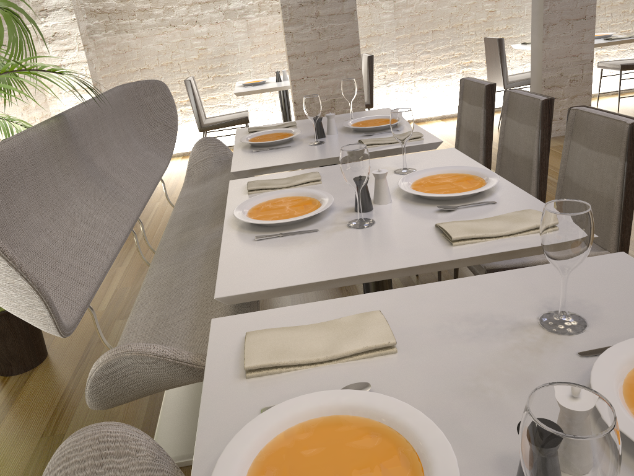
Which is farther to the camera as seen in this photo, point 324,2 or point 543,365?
point 324,2

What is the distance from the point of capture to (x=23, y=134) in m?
1.80

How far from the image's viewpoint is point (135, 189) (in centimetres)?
261

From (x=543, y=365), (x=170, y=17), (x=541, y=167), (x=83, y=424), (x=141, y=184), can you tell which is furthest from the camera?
(x=170, y=17)

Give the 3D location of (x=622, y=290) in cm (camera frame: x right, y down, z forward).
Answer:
(61, 15, 109)

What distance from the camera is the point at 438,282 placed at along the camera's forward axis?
1210 mm

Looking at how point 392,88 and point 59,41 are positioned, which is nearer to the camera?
point 59,41

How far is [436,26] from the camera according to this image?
6.17 meters

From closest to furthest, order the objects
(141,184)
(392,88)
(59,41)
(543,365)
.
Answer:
(543,365) < (141,184) < (59,41) < (392,88)

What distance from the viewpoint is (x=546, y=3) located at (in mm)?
4754

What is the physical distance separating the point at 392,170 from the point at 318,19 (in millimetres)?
2917

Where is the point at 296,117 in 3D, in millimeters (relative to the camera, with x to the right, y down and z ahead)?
(-183, -858, 4831)

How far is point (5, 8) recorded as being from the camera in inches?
82.1

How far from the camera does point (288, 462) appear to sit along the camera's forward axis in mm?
748

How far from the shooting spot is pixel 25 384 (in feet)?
7.79

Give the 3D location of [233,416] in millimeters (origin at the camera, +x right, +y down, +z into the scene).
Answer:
(-133, 322, 877)

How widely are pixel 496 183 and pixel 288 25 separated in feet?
11.0

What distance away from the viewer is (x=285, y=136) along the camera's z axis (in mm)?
2817

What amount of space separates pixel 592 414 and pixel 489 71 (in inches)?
229

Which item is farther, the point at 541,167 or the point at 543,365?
the point at 541,167

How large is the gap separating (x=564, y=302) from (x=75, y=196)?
1789 millimetres

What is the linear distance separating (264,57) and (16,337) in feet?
14.3

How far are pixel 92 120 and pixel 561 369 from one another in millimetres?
2270
